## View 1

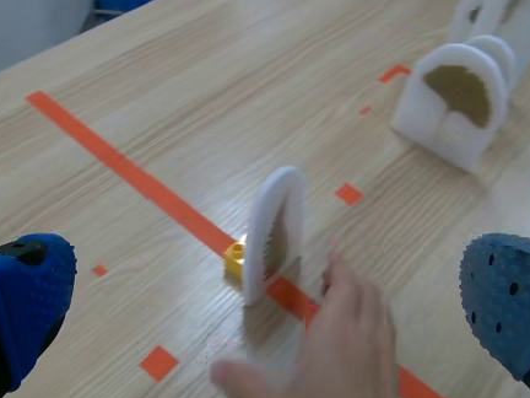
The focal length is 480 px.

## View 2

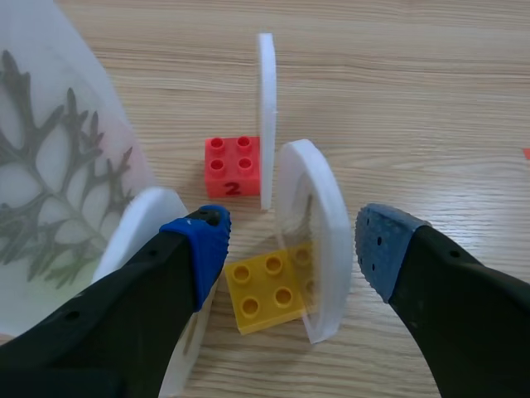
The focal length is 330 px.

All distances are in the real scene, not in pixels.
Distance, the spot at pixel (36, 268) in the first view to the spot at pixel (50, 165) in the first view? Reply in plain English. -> A straight line from the spot at pixel (36, 268) in the first view to the spot at pixel (50, 165) in the first view would be 37.8 centimeters long.
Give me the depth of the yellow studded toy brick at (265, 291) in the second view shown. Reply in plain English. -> Relative to the camera, the yellow studded toy brick at (265, 291) in the second view shown sits at a depth of 14.8 centimeters.
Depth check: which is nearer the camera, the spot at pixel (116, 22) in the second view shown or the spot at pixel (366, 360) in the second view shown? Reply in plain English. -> Of the spot at pixel (116, 22) in the second view shown and the spot at pixel (366, 360) in the second view shown, the lower depth value goes to the spot at pixel (366, 360) in the second view shown.
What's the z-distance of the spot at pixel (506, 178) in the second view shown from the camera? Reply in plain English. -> The scene depth at the spot at pixel (506, 178) in the second view shown is 21.4 centimeters.
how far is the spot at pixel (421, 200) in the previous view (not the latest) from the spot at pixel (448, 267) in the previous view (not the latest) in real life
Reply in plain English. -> The vector from the spot at pixel (448, 267) in the previous view (not the latest) to the spot at pixel (421, 200) in the previous view (not the latest) has a length of 7.0 centimeters.
